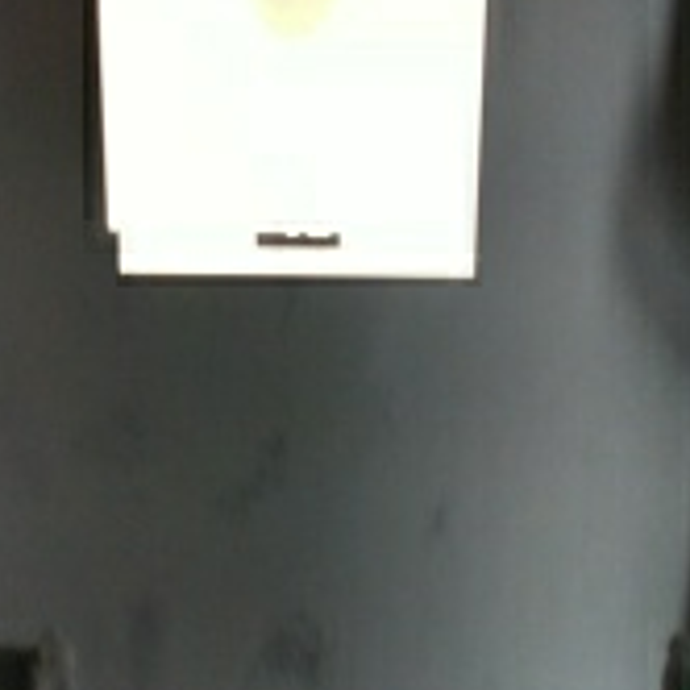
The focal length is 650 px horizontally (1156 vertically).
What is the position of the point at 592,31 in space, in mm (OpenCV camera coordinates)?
(60, -43, 164)

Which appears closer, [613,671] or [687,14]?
[687,14]

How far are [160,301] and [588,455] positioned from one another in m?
0.116

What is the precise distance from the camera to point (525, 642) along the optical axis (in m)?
0.186

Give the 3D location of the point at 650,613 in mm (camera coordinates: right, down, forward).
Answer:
(85, 42, 186)

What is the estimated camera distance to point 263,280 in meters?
0.169

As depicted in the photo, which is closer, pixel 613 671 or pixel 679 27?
pixel 679 27

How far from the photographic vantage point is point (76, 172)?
163mm

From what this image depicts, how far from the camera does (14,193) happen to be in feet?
0.534

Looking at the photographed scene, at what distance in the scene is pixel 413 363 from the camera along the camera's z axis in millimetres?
173

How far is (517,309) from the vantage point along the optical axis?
0.566 feet

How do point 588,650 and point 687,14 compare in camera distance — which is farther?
point 588,650

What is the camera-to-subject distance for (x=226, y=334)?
170 mm

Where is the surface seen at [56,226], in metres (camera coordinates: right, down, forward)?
(-0.073, -0.017, 0.164)

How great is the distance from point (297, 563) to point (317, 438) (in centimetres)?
2.1

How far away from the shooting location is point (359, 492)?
17.8 cm

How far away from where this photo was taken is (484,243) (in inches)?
6.69

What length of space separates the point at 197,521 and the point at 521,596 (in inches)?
3.55

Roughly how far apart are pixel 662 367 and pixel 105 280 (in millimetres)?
146

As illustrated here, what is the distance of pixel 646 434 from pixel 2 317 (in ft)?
0.558

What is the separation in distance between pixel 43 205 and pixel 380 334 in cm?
8.8
